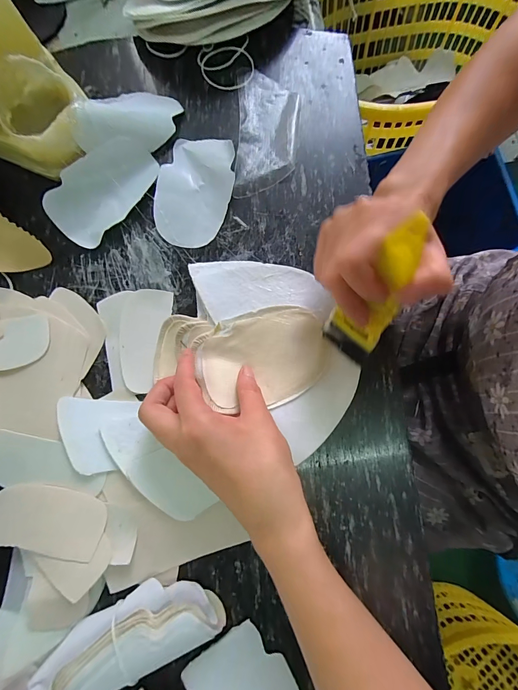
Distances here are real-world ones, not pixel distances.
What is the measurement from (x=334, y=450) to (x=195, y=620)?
15.6 centimetres

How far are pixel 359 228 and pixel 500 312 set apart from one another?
136mm

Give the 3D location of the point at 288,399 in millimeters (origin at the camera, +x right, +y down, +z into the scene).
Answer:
(24, 44, 256)

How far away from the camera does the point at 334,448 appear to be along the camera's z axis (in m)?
0.266

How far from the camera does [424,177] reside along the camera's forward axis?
9.69 inches

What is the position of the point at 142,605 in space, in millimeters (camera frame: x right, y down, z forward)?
(-86, 191, 233)

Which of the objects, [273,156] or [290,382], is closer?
[290,382]

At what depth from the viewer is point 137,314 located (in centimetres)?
28.8

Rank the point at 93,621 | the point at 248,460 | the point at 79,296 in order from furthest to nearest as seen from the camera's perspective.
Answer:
the point at 79,296 → the point at 93,621 → the point at 248,460

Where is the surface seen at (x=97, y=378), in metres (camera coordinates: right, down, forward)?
(-0.144, 0.029, 0.281)

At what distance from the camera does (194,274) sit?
0.288 metres

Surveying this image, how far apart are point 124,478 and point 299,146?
34.6cm

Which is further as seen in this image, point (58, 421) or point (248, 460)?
point (58, 421)

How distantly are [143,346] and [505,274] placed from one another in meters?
0.311

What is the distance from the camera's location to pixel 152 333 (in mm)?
286

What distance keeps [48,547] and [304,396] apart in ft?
0.750

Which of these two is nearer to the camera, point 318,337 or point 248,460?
point 248,460

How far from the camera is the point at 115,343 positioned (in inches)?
11.17

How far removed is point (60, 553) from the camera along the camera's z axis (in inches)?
9.49

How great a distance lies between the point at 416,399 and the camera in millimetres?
382

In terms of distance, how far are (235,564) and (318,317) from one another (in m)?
0.210

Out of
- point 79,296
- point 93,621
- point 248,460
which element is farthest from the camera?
point 79,296

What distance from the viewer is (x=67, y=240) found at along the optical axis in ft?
0.989
